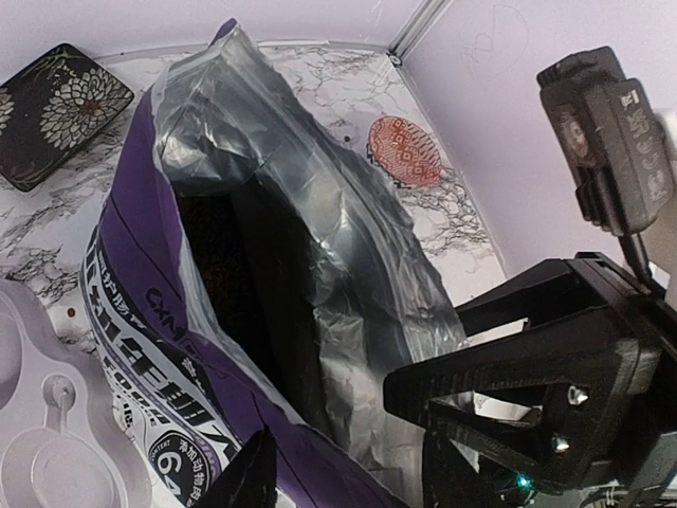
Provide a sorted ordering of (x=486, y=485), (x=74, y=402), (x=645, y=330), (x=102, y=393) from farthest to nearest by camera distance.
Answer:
1. (x=102, y=393)
2. (x=74, y=402)
3. (x=645, y=330)
4. (x=486, y=485)

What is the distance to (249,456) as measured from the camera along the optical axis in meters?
0.076

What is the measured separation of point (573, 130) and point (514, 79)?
52.6cm

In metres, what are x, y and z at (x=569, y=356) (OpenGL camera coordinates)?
(0.066, -0.028, -0.088)

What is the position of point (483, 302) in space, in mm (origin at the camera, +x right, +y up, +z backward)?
(57, -17, -139)

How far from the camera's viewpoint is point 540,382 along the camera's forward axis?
0.093 metres

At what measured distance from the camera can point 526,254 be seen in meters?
0.572

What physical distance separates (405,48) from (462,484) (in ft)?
2.576

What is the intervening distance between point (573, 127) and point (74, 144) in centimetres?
47.2

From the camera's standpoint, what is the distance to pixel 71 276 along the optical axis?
30.4 centimetres

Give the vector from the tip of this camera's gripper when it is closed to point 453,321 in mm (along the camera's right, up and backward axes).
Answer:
(41, 30, -40)

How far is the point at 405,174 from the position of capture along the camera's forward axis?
475mm

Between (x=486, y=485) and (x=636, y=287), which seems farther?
(x=636, y=287)

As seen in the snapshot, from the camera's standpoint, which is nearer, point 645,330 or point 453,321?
point 645,330

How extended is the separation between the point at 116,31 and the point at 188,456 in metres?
0.558

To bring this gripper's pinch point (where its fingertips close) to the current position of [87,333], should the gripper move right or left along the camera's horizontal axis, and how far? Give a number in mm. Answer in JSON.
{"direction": "left", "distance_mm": 264}

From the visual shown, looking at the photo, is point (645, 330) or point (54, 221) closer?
point (645, 330)

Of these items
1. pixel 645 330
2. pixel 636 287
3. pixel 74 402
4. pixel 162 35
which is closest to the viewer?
pixel 645 330

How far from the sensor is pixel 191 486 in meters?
0.156

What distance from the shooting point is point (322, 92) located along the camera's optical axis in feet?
1.722

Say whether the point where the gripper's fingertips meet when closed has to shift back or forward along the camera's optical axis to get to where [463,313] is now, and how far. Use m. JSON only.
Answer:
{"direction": "forward", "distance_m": 0.045}

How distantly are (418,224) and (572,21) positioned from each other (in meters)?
0.409

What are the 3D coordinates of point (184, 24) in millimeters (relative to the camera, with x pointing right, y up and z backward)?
(-249, 367, -434)

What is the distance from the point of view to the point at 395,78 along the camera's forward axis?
0.615 metres

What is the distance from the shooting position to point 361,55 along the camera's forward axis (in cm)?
60.1

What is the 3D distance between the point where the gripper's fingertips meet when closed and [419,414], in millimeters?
32

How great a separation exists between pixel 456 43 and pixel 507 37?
11.3 centimetres
